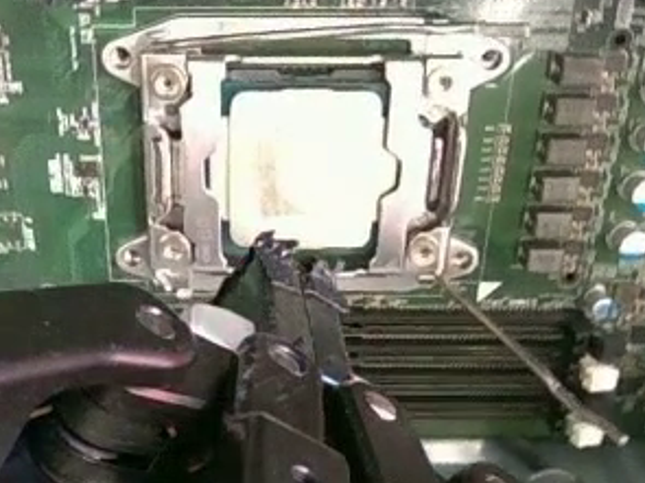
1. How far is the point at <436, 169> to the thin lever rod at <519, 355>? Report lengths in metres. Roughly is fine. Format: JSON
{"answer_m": 0.06}
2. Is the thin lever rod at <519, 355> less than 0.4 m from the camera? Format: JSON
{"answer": true}
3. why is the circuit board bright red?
it's not red, it's green
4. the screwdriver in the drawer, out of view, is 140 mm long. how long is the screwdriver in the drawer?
the screwdriver in the drawer is 140 mm long.
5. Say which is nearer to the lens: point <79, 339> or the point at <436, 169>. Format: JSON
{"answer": "point <79, 339>"}
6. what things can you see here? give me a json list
["green circuit board", "cpu", "metal socket frame", "thin metal lever", "black memory slots", "black gripper"]
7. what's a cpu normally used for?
it runs a computer's programs by carrying out their instructions.
